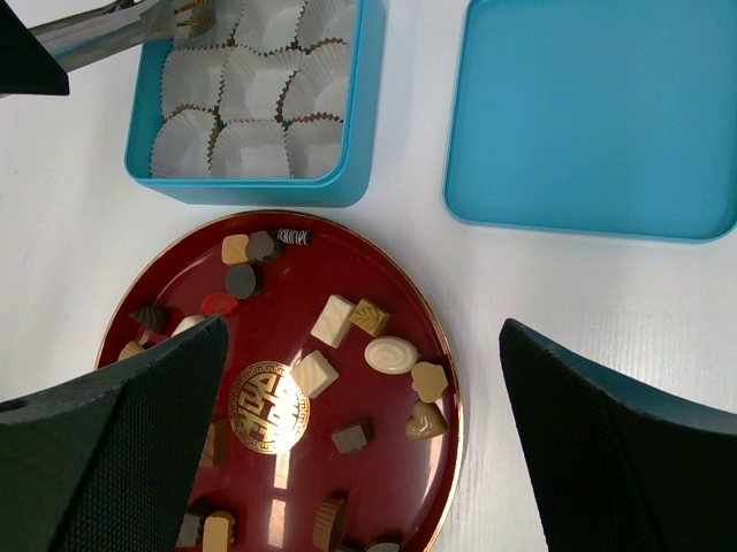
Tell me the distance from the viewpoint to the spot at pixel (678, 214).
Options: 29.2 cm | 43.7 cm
29.2 cm
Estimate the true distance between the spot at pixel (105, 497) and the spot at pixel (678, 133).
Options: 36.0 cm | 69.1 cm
36.0 cm
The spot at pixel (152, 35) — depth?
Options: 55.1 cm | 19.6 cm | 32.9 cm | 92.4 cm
32.9 cm
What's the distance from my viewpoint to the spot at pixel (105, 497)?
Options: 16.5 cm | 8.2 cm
8.2 cm
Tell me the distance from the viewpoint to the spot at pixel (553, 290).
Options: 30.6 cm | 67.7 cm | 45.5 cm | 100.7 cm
30.6 cm
